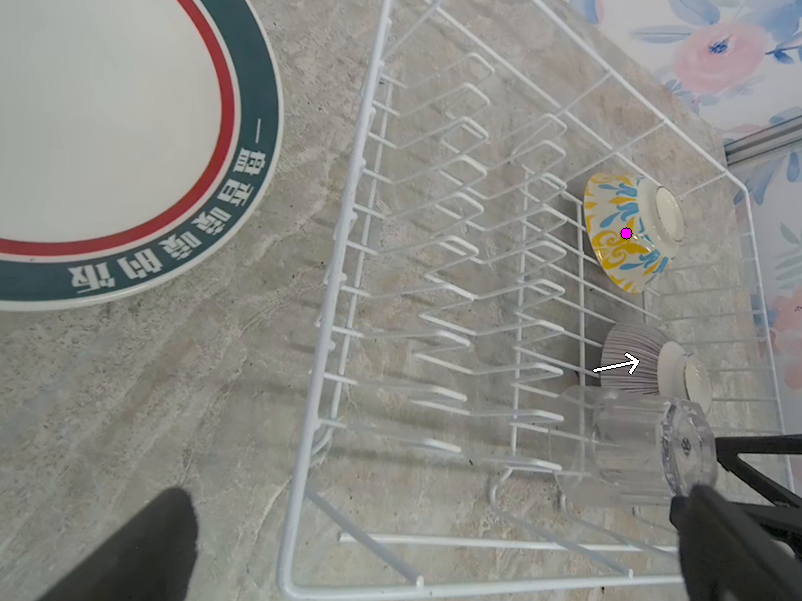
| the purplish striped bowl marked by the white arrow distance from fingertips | 37.6 centimetres. |
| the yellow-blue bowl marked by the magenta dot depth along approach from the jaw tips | 34.8 centimetres. |
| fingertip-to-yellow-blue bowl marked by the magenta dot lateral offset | Right: 17.9 centimetres. |
